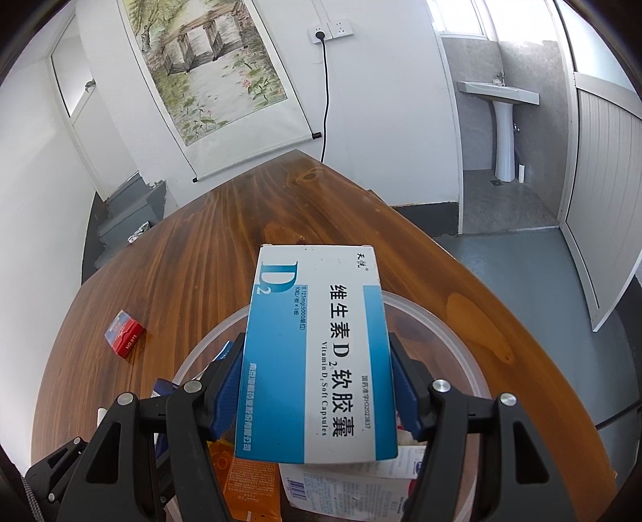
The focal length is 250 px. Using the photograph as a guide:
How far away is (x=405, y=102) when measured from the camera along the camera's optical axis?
0.80 m

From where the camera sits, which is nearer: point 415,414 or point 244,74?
point 415,414

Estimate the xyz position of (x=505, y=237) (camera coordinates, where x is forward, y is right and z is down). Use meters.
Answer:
(1.093, 1.076, -0.213)

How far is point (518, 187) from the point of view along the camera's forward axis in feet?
4.35

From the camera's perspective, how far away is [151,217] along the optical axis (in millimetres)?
1267

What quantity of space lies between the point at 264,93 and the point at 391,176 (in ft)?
2.31

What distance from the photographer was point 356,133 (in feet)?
3.11

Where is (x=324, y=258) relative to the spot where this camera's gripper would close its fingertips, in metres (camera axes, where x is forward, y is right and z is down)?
(0.000, 0.003, -0.045)

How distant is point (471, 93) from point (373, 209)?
177.9cm

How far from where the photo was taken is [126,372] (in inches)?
9.27

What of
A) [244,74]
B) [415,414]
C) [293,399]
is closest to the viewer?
[415,414]

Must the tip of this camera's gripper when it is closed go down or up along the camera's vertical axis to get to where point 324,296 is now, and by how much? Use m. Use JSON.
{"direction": "up", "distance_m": 0.026}

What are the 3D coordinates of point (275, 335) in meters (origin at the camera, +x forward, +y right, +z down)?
(0.104, -0.018, 0.027)

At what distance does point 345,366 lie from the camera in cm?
9.6

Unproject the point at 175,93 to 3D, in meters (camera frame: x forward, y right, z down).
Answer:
(0.859, -0.722, -0.930)

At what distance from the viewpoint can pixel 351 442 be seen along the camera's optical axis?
7.6 cm

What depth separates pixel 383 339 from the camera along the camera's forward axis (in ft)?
0.34

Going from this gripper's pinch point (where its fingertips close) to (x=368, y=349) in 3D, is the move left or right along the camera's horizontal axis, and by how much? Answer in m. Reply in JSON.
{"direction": "right", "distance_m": 0.021}

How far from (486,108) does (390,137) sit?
1.21 metres

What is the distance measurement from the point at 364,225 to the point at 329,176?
0.19 metres

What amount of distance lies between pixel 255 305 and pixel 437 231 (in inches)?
53.39

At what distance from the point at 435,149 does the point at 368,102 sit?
1.216ft

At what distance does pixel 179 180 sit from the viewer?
126.9cm

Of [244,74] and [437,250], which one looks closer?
[437,250]

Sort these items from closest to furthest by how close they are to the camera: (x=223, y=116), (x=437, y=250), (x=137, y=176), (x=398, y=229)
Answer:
(x=437, y=250) < (x=398, y=229) < (x=223, y=116) < (x=137, y=176)

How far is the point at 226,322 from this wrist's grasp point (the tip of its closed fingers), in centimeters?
9.9

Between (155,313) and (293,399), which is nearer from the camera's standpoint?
(293,399)
